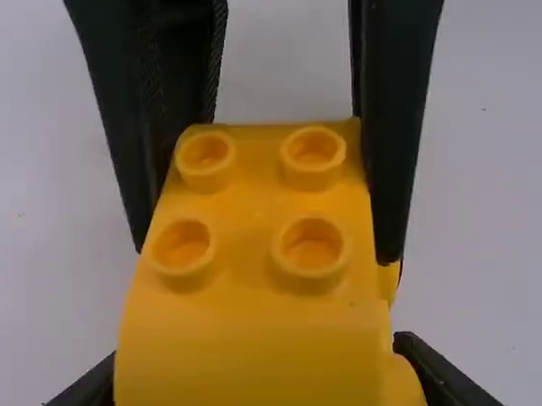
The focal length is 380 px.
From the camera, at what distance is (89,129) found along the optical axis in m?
0.156

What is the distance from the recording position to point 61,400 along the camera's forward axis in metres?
0.059

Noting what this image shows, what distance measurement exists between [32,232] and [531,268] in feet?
0.518

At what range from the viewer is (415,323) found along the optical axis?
104mm

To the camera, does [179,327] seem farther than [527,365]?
No

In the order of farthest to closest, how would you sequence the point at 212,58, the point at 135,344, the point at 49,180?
the point at 49,180 > the point at 212,58 > the point at 135,344

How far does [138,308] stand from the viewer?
2.16 inches

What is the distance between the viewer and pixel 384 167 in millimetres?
61

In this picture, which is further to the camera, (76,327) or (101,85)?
(76,327)

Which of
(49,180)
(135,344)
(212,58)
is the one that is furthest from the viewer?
(49,180)

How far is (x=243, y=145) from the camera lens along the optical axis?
70 mm

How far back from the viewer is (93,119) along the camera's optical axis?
0.159m

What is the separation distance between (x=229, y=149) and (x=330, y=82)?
118 mm

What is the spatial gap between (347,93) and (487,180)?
0.067 meters

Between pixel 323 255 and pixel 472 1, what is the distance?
22.3 centimetres

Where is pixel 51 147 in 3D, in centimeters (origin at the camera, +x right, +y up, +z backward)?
(-8.6, 2.2, -14.9)

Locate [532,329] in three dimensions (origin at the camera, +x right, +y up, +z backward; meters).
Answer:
(0.071, -0.035, -0.103)

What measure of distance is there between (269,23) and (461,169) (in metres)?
0.126

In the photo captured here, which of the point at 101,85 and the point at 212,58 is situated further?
the point at 212,58

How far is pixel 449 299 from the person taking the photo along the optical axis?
0.109 metres

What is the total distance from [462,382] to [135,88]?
7.4 cm

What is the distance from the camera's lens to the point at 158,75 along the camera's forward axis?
65mm

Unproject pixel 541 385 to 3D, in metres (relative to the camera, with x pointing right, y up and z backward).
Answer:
(0.068, -0.046, -0.094)
